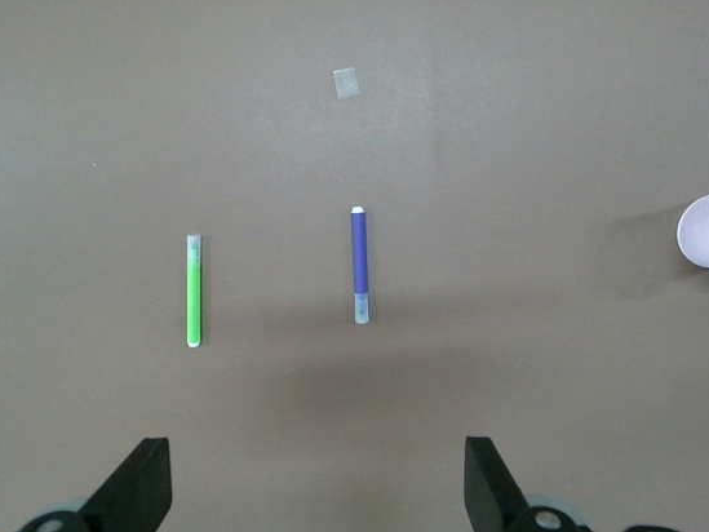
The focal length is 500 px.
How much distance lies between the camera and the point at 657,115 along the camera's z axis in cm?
52.7

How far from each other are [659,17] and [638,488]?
0.526m

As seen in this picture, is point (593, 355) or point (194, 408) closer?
point (593, 355)

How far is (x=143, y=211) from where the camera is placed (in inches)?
22.55

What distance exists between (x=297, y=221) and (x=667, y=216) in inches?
15.95

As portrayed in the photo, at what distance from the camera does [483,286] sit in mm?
566

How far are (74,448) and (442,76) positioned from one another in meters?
0.630

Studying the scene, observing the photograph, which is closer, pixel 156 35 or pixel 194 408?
pixel 156 35

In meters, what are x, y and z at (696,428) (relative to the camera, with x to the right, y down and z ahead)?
(0.395, 0.187, 0.578)

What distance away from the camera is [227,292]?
0.583m

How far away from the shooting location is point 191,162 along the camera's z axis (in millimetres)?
561

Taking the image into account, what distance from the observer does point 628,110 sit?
52.8cm

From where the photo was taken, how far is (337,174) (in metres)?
0.555

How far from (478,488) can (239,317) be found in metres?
0.481

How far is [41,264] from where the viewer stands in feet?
1.934

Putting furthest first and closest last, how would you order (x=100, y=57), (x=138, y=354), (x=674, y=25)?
(x=138, y=354) > (x=100, y=57) > (x=674, y=25)

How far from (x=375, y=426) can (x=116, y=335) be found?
1.079ft

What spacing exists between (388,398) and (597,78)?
421mm

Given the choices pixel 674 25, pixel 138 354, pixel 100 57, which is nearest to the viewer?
pixel 674 25

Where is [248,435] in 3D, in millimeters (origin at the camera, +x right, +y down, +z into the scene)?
(-129, 206, 609)

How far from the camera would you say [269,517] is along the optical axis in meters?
0.626

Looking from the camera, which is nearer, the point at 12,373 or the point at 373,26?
the point at 373,26

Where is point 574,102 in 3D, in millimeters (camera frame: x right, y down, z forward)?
(233, -174, 529)
